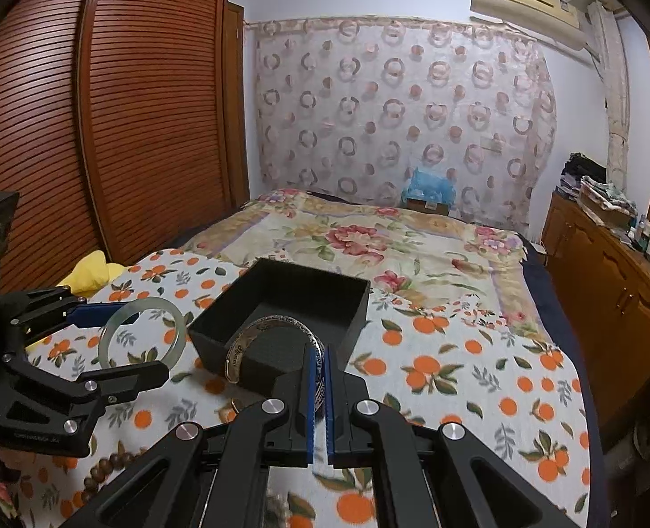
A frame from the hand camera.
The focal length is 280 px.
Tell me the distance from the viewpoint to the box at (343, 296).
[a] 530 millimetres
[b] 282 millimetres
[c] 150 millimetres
[b] 282 millimetres
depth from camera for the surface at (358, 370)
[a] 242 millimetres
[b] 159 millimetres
[a] 242 millimetres
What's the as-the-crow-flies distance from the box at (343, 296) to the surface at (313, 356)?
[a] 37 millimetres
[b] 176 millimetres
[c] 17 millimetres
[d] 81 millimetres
[b] 176 millimetres
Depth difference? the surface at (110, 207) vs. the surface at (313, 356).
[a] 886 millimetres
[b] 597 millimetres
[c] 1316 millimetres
[b] 597 millimetres
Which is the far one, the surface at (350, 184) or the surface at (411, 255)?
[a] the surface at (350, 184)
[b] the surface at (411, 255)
[a] the surface at (350, 184)
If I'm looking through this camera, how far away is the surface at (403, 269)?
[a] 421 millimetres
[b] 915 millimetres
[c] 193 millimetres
[b] 915 millimetres
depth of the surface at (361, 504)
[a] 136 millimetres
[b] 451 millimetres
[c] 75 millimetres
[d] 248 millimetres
[a] 136 millimetres
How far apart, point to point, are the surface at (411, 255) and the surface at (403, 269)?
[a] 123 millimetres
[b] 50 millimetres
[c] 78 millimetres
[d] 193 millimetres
[a] 123 millimetres
